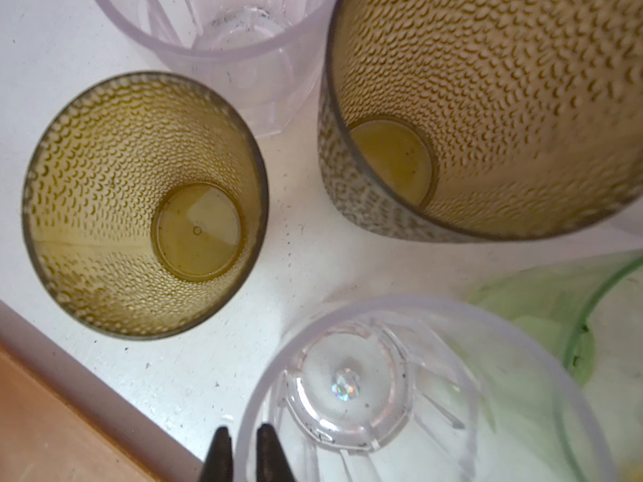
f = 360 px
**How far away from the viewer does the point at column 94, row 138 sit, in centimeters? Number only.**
10.5

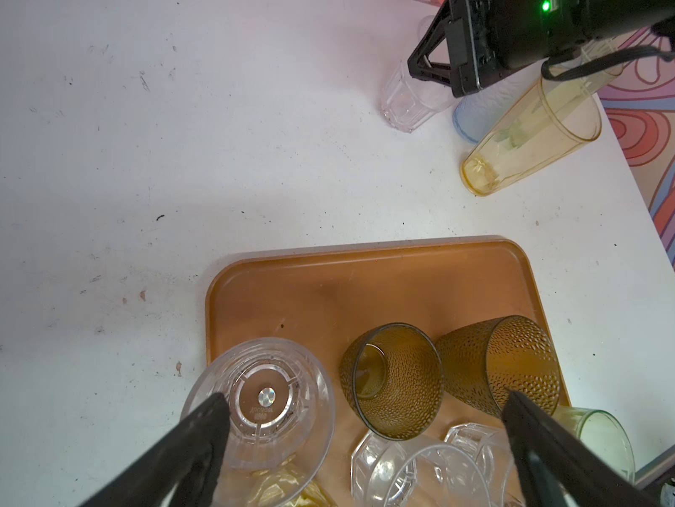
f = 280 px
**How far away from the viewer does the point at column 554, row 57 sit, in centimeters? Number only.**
18.4

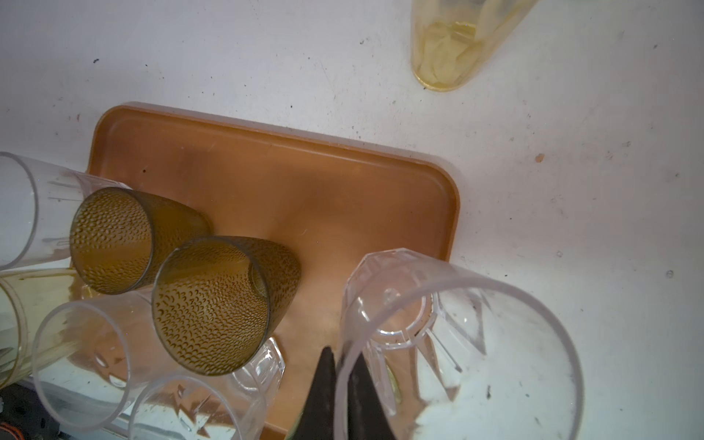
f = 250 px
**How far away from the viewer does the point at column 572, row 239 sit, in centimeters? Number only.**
20.3

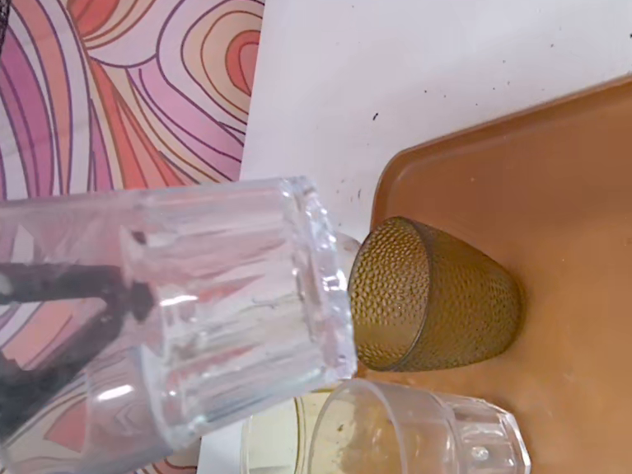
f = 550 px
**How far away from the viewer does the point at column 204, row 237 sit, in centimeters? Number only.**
16.9

